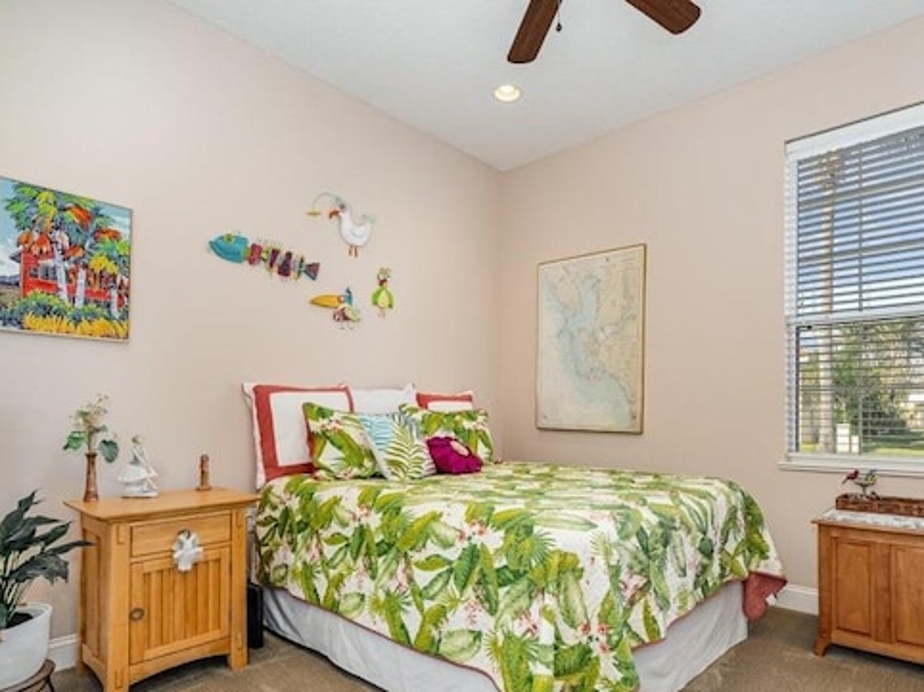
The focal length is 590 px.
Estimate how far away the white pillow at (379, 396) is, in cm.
349.0
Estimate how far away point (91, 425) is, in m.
2.385
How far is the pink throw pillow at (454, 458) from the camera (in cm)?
307.4
